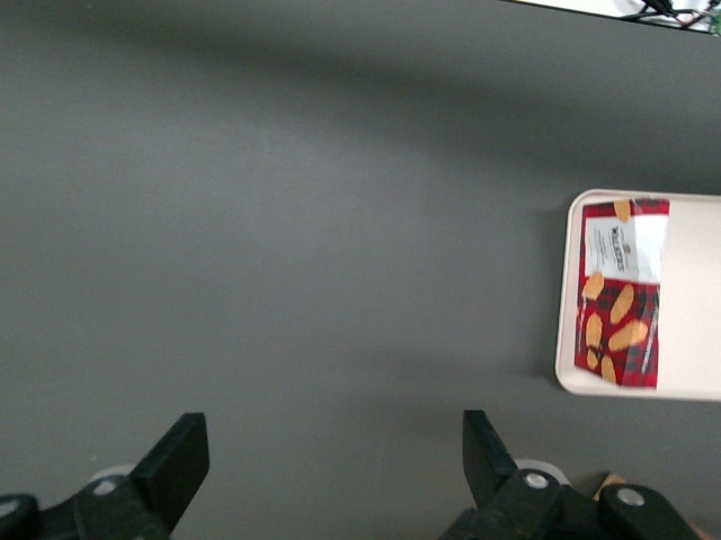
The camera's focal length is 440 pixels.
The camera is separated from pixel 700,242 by 567 millimetres.
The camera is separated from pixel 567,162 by 560 millimetres.
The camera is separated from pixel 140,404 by 569 millimetres.
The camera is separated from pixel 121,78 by 545 millimetres.
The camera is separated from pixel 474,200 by 561 millimetres.
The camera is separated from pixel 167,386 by 567 millimetres.
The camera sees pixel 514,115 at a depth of 555 millimetres.
